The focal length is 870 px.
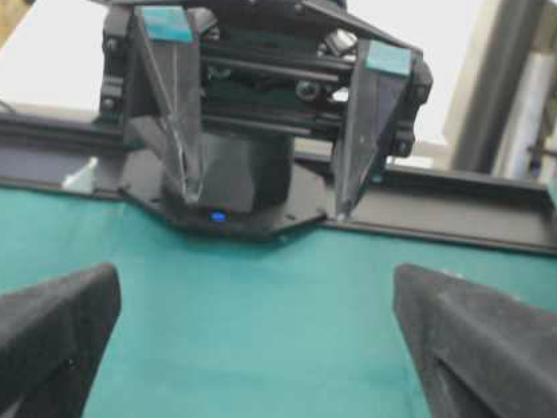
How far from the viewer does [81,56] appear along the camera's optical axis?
145.5cm

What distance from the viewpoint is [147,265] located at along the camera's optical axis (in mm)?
736

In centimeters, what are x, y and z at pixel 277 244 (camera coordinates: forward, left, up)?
(80.8, 0.1, -3.3)

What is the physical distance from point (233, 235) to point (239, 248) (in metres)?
0.014

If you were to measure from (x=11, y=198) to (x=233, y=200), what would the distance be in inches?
8.17

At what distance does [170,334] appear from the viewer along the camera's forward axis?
0.645 m

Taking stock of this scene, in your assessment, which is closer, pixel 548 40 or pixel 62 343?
pixel 62 343

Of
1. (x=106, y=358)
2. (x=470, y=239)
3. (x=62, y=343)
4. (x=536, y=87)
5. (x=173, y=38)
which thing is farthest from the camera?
(x=536, y=87)

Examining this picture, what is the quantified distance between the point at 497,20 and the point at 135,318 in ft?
8.186

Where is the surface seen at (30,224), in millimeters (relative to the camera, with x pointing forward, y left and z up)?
(767, 220, -14)

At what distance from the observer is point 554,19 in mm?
3162

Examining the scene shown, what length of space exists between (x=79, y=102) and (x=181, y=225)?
533 mm

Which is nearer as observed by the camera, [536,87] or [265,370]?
[265,370]

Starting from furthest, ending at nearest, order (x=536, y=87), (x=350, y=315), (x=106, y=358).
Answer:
(x=536, y=87) → (x=350, y=315) → (x=106, y=358)

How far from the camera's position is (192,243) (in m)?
0.784

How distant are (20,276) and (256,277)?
0.195 metres

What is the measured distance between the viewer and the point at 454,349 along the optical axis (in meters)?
0.124

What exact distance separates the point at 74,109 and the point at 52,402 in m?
1.140

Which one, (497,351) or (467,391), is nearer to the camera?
(497,351)

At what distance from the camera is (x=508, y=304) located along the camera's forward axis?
0.122 meters

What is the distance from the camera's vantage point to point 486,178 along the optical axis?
101.0cm

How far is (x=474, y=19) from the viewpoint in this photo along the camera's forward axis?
9.741ft

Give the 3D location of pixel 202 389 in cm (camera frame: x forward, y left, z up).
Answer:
(59.1, 5.2, -12.4)
